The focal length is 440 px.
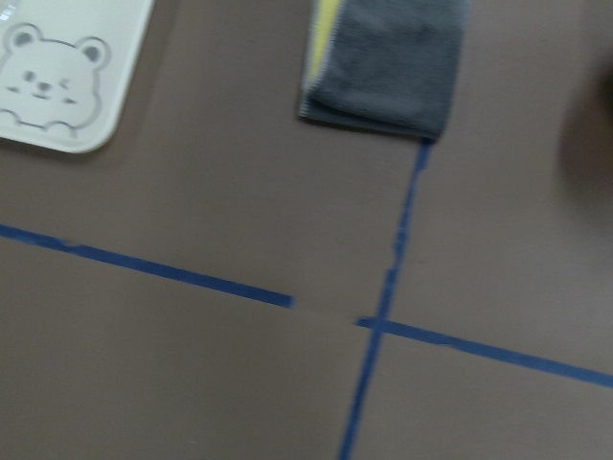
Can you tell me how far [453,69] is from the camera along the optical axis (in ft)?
1.204

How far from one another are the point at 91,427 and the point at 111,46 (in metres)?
0.317

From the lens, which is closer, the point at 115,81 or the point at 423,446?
the point at 423,446

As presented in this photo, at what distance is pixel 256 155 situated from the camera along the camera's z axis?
0.374 m

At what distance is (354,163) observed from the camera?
1.218 feet

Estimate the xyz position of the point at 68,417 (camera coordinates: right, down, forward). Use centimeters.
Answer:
(-19.2, 15.1, 35.4)

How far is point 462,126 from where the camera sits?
37.3 centimetres

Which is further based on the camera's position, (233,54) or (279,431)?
(233,54)

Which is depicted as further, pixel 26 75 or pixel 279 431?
pixel 26 75

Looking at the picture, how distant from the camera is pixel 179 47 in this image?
0.382 meters

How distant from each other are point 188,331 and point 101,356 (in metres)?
0.073

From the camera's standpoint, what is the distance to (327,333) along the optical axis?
0.358 metres

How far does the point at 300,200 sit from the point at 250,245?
56mm

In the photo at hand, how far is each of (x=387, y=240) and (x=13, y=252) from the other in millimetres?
310

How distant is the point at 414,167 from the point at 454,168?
0.033 metres

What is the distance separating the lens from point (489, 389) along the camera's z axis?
1.157 feet

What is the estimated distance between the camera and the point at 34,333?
360mm

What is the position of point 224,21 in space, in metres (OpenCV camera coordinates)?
(-0.072, -0.180, 0.385)

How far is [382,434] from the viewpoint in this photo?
0.350 m

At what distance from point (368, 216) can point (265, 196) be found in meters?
0.087

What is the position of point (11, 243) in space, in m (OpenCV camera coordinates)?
(-0.246, 0.013, 0.368)
